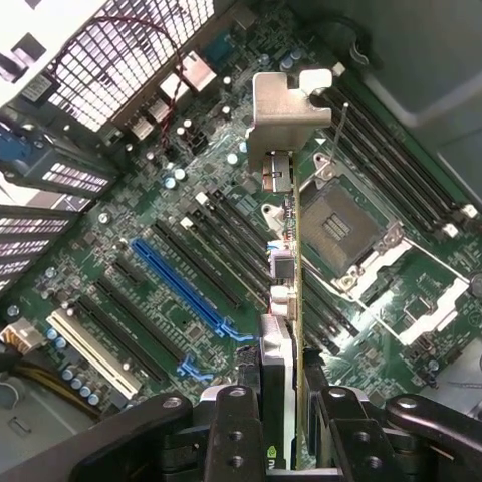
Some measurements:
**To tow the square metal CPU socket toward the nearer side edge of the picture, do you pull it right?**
yes

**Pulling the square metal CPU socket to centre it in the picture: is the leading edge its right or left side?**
left

